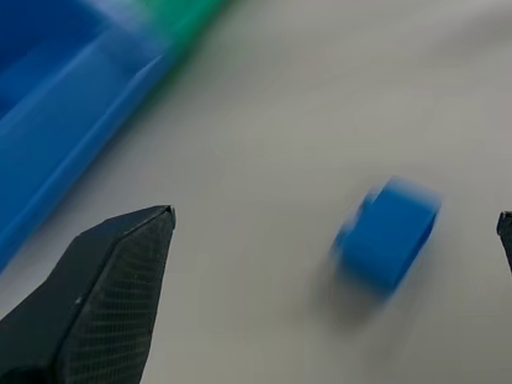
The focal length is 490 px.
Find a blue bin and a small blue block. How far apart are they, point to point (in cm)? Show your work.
Blue bin: pixel (22, 122), depth ≈ 16.0 cm
Small blue block: pixel (390, 230), depth ≈ 15.3 cm
Difference in the image plane ≈ 12.5 cm
Depth difference = 16.0 - 15.3 = 0.7 cm
Total distance = sqrt(difference in the image plane^2 + depth difference^2) = sqrt(12.5^2 + 0.7^2) = 12.5 cm
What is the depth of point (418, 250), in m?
0.152
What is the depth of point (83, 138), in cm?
17.3
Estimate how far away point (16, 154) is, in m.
0.156
